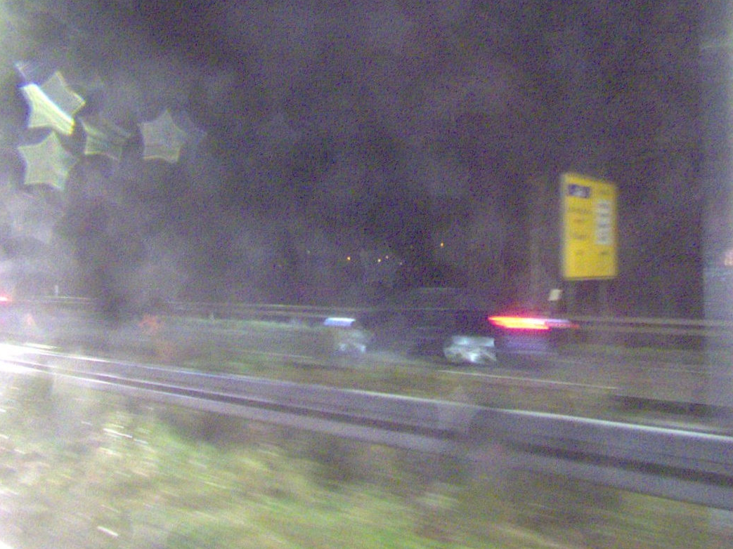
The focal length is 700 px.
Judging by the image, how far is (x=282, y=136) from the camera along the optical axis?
52101mm

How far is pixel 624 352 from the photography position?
44.1ft

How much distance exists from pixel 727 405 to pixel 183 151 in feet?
186

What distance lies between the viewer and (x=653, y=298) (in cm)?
1757

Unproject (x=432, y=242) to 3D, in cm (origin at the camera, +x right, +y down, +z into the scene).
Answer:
(287, -133, 3035)

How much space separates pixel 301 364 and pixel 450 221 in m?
28.0

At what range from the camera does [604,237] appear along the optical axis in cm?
1624

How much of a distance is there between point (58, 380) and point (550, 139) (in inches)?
849

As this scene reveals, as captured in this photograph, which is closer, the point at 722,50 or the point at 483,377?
the point at 722,50

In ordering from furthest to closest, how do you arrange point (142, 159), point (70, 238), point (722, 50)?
point (142, 159), point (70, 238), point (722, 50)

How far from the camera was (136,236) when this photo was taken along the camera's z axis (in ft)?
125

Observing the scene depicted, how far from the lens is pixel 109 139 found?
221 feet

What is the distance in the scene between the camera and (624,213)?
641 inches

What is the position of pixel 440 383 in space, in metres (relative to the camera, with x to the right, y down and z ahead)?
(1.04, 1.48, 9.77)

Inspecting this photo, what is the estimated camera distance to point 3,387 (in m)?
7.30

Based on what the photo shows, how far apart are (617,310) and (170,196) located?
5232cm

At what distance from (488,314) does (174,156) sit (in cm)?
5171

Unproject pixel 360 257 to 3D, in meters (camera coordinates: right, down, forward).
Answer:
(-0.32, -0.92, 39.02)

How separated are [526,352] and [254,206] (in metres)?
48.5

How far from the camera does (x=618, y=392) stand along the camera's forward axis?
29.7 feet

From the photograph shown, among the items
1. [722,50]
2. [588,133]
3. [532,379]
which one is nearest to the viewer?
[722,50]

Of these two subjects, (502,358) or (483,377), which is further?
(502,358)

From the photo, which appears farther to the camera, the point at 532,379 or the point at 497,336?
the point at 497,336
